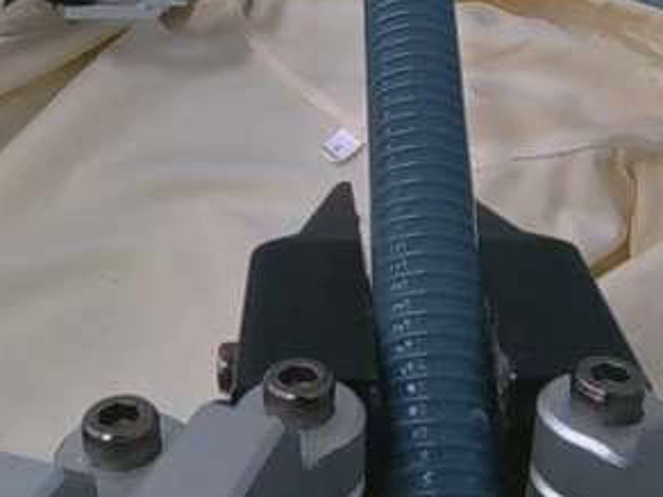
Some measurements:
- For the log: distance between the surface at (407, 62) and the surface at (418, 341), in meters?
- 0.05 m
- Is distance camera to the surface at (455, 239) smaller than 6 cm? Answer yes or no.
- no
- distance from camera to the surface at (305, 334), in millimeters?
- 108 mm
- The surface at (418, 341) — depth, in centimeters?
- 11 cm
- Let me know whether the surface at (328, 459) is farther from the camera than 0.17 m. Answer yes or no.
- no
